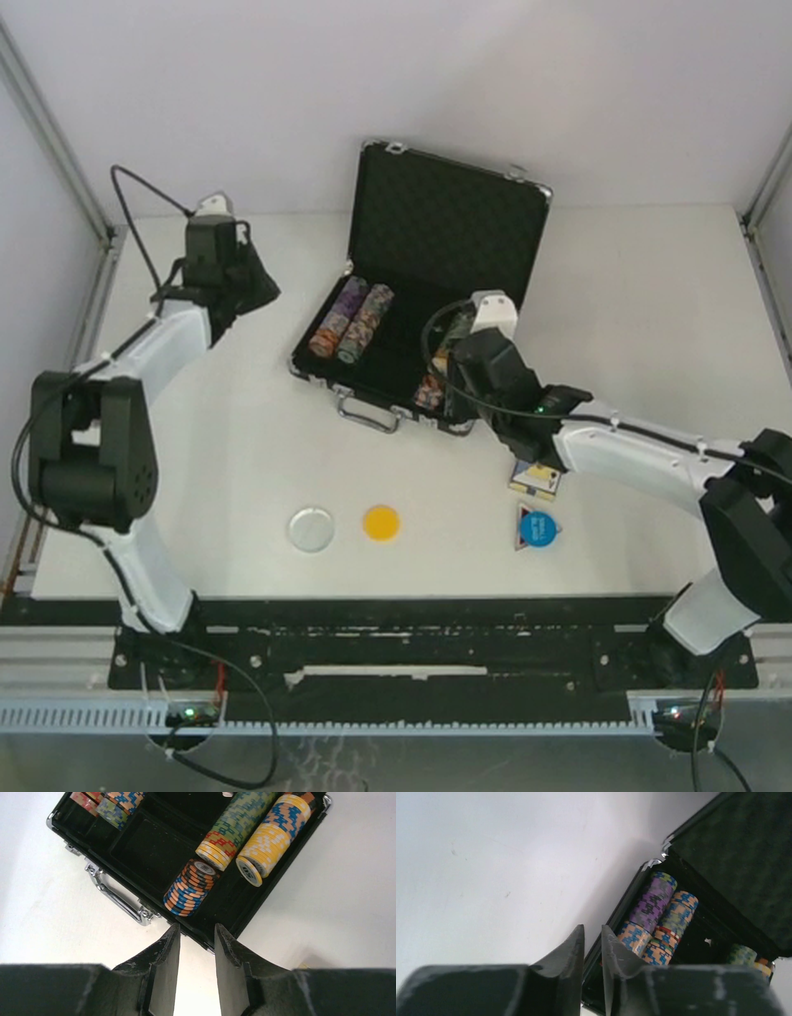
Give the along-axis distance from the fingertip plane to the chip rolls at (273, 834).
Around 10.3 centimetres.
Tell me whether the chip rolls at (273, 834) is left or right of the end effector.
Right.
